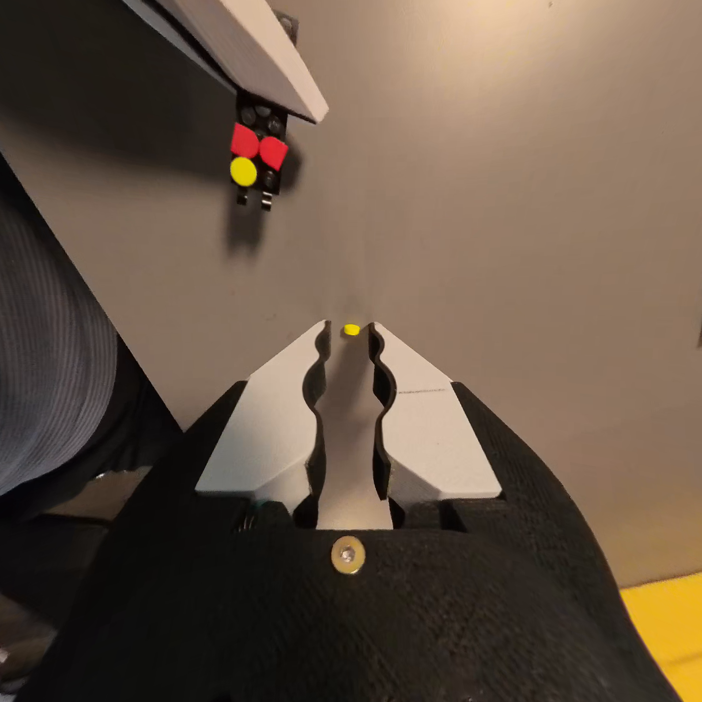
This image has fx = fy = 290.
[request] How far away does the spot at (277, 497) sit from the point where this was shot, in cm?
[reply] 6.6 cm
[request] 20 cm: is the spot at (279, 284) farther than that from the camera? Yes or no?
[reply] no
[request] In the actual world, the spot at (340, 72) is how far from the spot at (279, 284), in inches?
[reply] 3.4 in
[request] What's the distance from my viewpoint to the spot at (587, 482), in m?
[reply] 0.214 m
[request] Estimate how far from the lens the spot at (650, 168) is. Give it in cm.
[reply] 13.2 cm
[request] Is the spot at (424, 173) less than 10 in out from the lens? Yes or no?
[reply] yes
